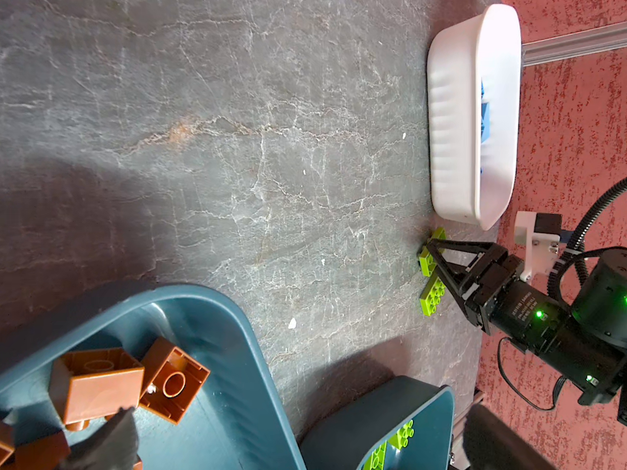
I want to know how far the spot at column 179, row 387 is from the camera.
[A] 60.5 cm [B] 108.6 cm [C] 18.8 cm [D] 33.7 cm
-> [C] 18.8 cm
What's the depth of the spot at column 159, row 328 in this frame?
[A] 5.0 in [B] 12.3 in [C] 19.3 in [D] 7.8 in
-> [D] 7.8 in
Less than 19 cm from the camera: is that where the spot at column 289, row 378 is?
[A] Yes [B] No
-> [B] No
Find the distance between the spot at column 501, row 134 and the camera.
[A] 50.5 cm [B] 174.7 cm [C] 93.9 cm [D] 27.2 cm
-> [A] 50.5 cm
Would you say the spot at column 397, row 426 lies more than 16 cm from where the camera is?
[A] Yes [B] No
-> [A] Yes
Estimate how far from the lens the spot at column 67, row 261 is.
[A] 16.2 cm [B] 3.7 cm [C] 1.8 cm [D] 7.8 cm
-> [A] 16.2 cm
